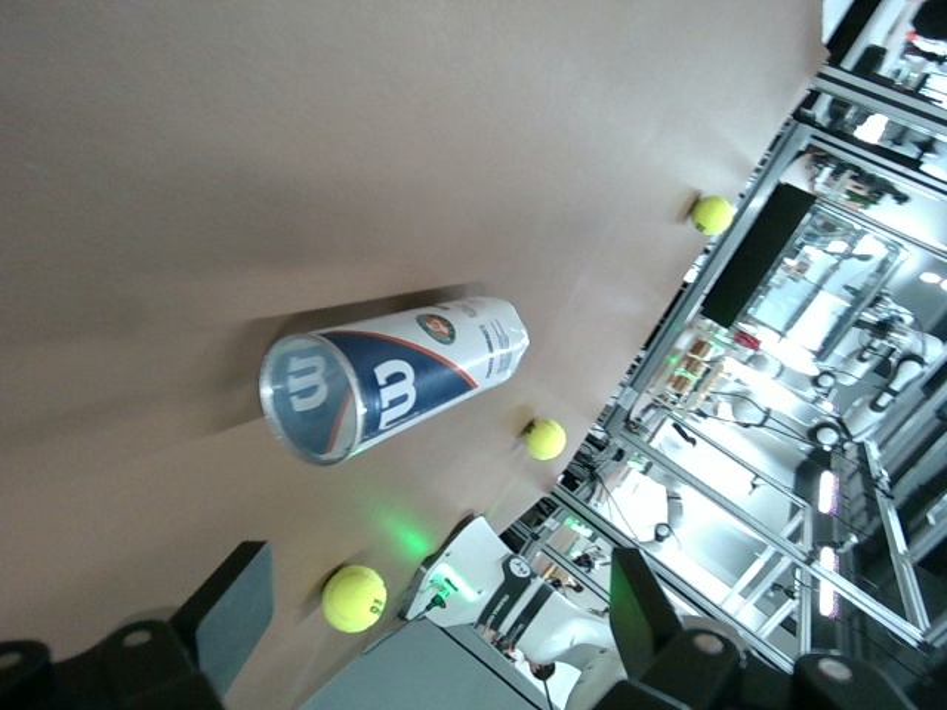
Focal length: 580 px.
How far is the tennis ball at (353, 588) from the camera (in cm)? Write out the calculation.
Physical size ≈ 6.7 cm
Endpoints: (353, 565), (353, 632)
Size in the image = 632 - 565 = 67 px
Depth = focal length * physical size / size in the image = 580 * 6.7 / 67 = 58.0 cm
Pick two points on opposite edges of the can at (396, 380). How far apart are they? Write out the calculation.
Physical size ≈ 6.6 cm
Endpoints: (383, 317), (407, 426)
Size in the image = sqrt((407 - 383)^2 + (426 - 317)^2) = 112 px
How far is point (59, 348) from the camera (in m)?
0.22
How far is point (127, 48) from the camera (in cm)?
18.1
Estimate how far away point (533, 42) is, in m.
0.35
